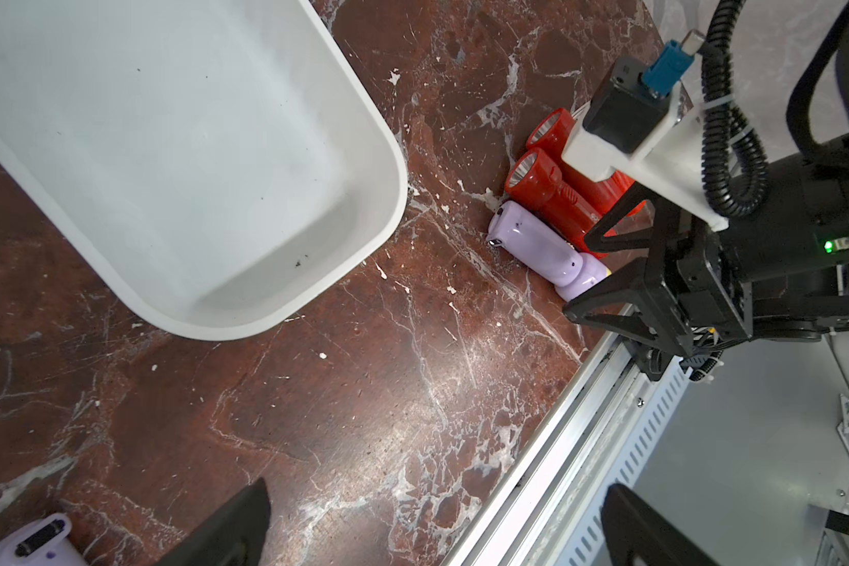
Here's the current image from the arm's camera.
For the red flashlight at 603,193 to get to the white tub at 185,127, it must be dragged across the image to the left.
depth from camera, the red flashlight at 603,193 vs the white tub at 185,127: farther
